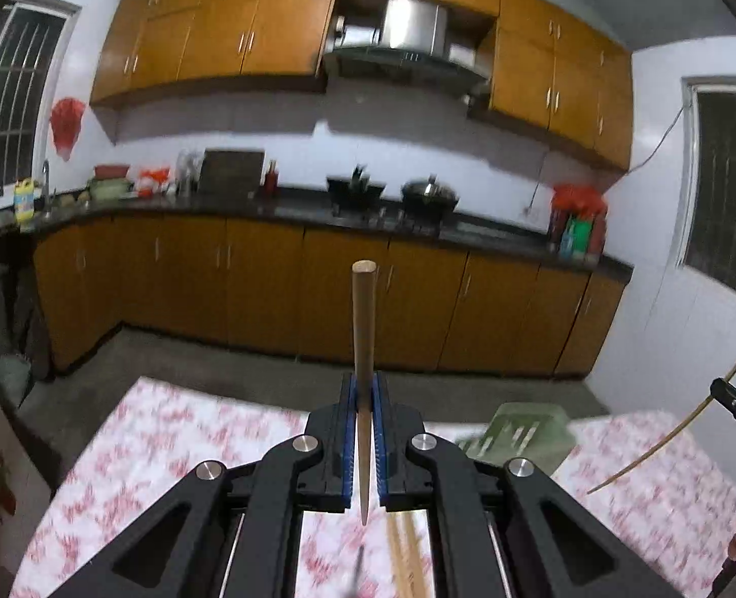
the red-and-white floral cloth near (x=162, y=455) camera depth: 1.0 ft
lens-to-surface at (x=333, y=225) distance: 4.4 ft
farther from lens, the surface at (x=495, y=129) or the pale green utensil holder near (x=523, y=435): The surface at (x=495, y=129)
